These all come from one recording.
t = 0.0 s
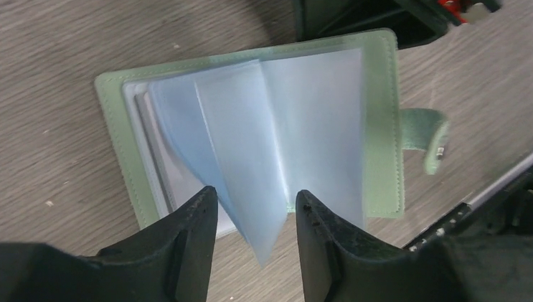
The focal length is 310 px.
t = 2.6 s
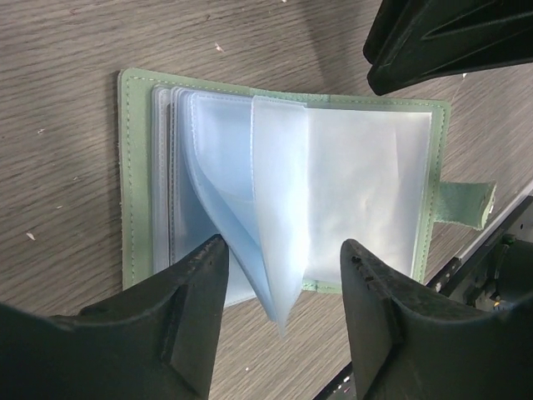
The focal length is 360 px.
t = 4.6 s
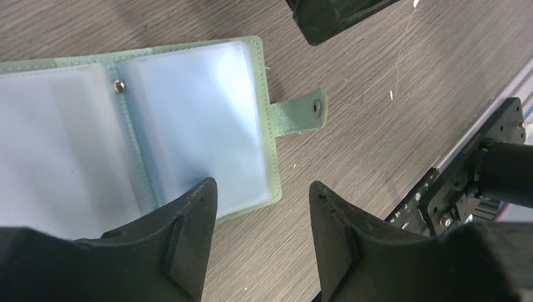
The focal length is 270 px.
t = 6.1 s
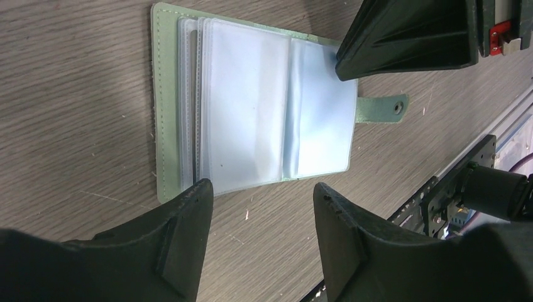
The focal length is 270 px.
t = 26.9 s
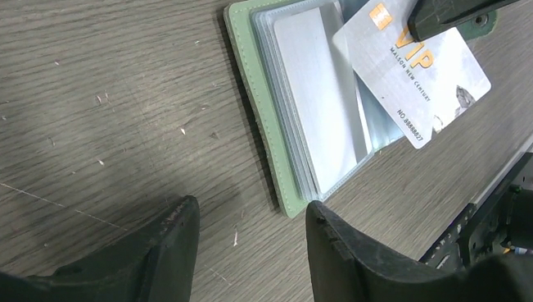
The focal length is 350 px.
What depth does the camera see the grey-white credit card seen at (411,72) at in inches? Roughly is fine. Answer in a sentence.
It's 8 inches away.
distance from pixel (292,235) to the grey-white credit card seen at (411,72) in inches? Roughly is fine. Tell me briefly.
Around 4 inches, point to point.
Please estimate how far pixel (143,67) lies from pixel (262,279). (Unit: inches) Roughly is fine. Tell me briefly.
Approximately 5 inches.
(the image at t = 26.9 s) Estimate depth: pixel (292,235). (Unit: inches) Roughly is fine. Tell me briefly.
Depth: 8 inches.
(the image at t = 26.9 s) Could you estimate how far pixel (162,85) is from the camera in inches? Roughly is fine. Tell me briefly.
5 inches or so.
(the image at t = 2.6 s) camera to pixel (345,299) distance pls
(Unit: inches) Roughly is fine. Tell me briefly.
5 inches, roughly.
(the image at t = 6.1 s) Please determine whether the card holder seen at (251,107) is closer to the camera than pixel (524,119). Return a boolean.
true
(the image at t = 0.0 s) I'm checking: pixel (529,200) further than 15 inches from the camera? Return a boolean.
false
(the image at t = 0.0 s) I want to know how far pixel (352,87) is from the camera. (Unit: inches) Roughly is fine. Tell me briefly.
Depth: 6 inches.
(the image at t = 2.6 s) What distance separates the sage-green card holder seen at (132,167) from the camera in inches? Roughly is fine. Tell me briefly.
6 inches.
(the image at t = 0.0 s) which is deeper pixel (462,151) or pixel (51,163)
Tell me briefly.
Farther: pixel (462,151)
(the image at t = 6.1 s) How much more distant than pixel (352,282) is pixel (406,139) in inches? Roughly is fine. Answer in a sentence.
It's 8 inches deeper.
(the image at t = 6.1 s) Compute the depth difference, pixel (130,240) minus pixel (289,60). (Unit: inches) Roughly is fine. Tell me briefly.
Just about -4 inches.
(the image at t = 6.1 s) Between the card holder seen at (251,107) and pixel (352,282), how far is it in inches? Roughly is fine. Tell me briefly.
About 4 inches.
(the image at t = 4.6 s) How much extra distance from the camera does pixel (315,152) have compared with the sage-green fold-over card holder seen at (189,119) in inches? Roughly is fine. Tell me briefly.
Approximately 2 inches.
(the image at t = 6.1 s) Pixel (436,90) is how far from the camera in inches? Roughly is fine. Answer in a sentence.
Pixel (436,90) sits about 12 inches away.
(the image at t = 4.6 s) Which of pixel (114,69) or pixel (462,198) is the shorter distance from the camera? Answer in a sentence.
The nearer one is pixel (114,69).
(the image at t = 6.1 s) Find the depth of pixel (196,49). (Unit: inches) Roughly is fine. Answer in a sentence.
I'd say 6 inches.
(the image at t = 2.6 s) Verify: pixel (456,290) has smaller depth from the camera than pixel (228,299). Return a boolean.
false
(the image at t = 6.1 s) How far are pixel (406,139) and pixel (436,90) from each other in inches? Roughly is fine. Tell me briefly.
Roughly 3 inches.
